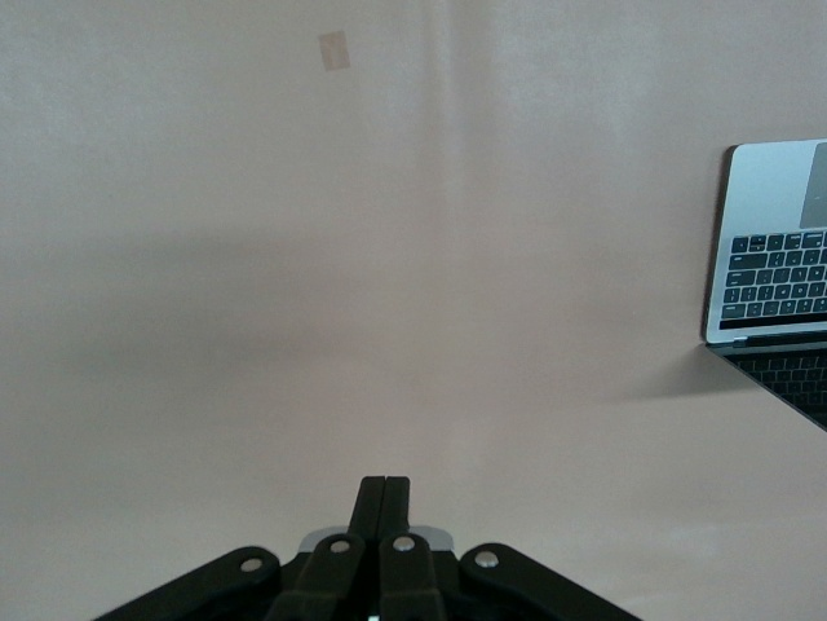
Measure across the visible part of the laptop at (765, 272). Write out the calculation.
True span: about 24.0 cm
Edges: (765, 142), (765, 387)
Span in pixels = 387 - 142 = 245 px
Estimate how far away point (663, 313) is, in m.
0.55
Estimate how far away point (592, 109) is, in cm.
47.2
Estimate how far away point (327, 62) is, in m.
0.45
